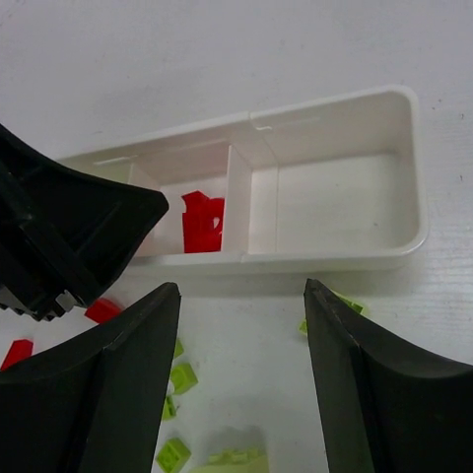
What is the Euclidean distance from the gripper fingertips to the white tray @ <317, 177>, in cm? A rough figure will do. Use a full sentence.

The gap from the gripper tips to the white tray @ <317, 177> is around 16 cm.

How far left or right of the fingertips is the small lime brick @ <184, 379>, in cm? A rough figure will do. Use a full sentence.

The left/right gap between the gripper fingers and the small lime brick @ <184, 379> measures 4 cm to the left.

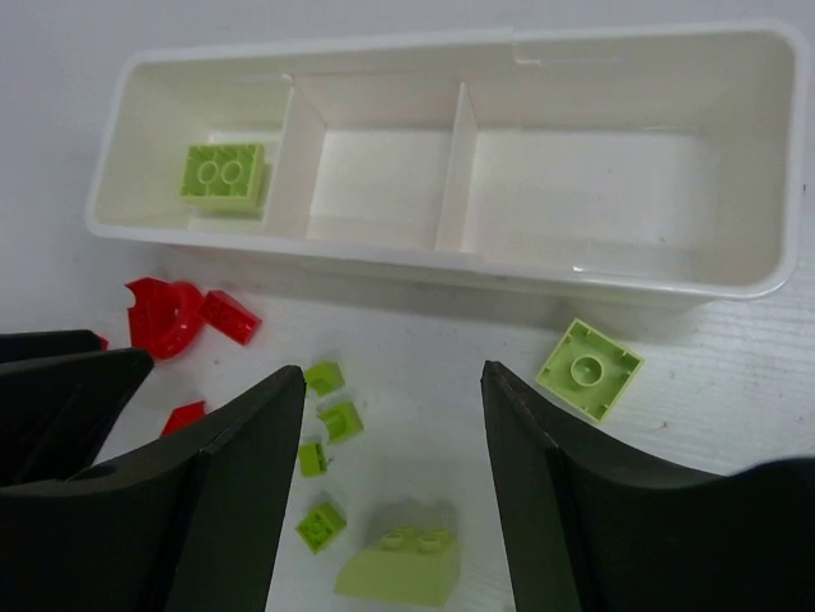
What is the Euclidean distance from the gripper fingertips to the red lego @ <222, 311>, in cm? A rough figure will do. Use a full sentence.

The gap from the gripper tips to the red lego @ <222, 311> is around 16 cm.

